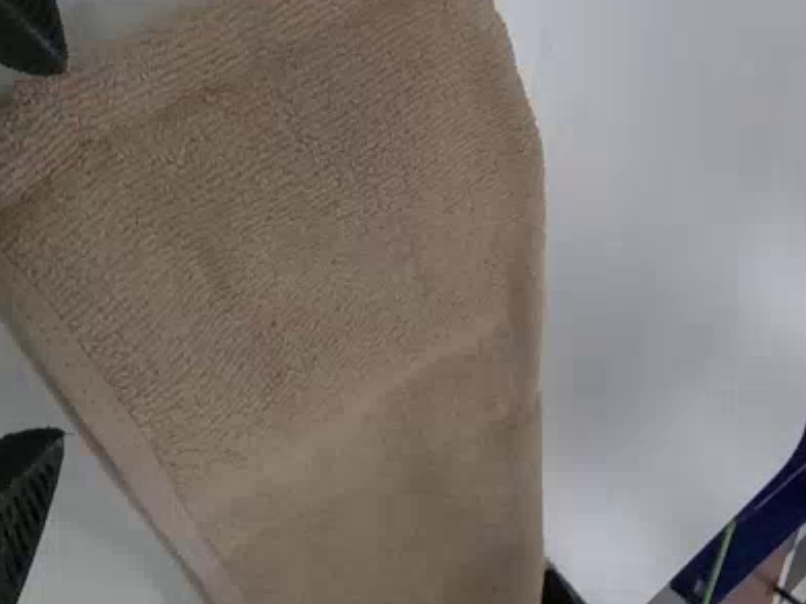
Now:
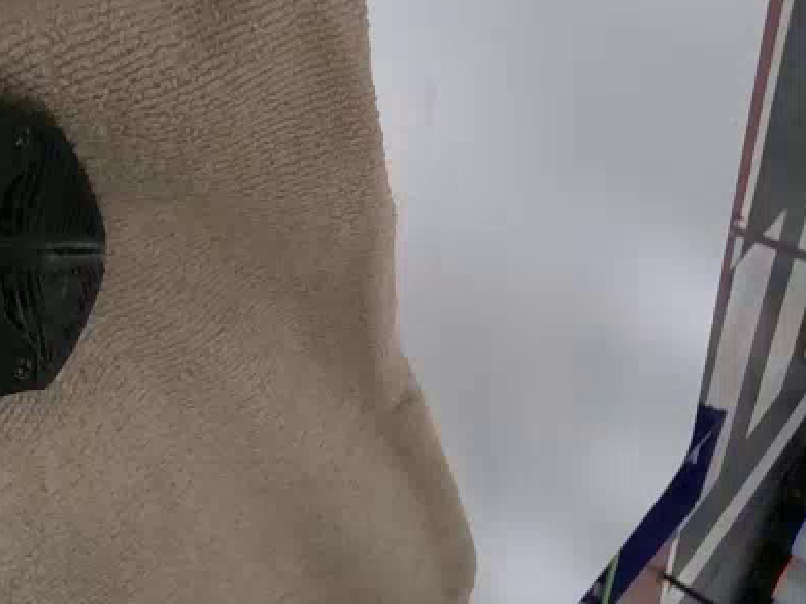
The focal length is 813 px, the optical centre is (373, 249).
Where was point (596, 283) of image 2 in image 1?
[707, 254]
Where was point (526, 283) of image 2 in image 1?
[633, 246]
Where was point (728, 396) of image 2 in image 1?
out of view
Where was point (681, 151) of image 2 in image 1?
out of view
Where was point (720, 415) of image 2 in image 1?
out of view
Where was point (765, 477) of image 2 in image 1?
out of view
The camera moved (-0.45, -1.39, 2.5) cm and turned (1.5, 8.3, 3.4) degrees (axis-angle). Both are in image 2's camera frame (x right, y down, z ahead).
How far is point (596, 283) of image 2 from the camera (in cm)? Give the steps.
Match in image 1: (707, 254)
Lens distortion: small
Without the rotation = (707, 254) rotated by (-1.5, -8.3, -3.4) degrees = (577, 259)
Parallax in y = 259 − 283 = -24 px
Pixels from centre = 259 − 249 = 10 px
Depth = (focal length × move down − pixels from centre × move ahead) / parallax = (813 × (-1.39) − 10 × 2.5) / (-24) = (-1130.07 − 25) / (-24) = -1155.07 / (-24) = 48.1 cm
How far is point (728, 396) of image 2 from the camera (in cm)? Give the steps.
Match in image 1: out of view, so can't triangulate
Depth by eye ≈ 472.9 cm
